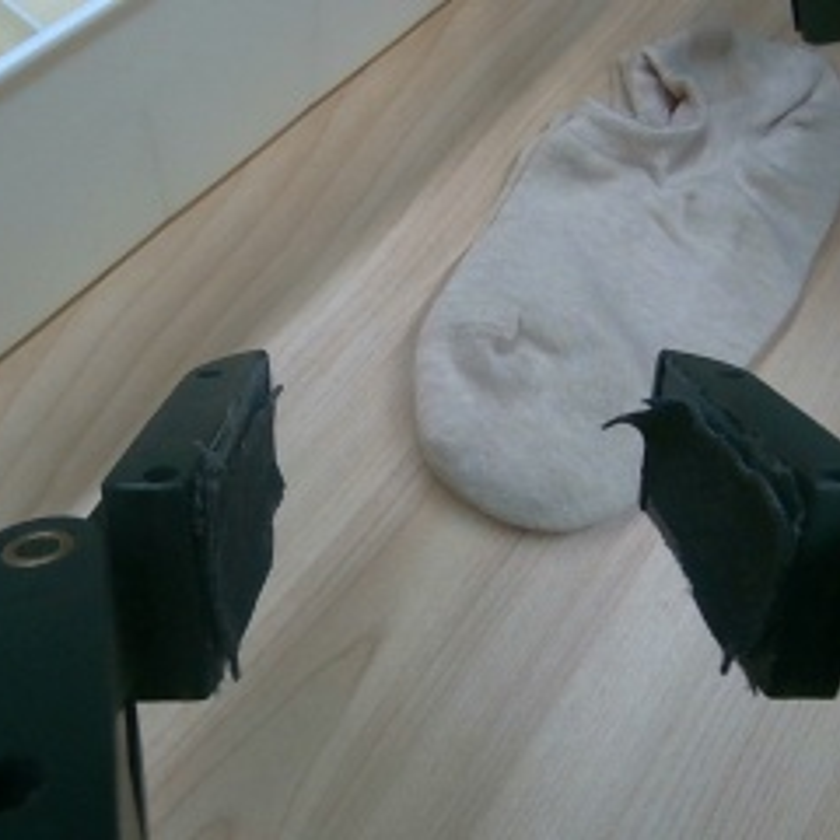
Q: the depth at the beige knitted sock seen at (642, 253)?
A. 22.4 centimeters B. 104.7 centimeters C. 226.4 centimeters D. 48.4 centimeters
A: A.
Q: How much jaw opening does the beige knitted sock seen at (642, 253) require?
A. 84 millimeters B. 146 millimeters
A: A.
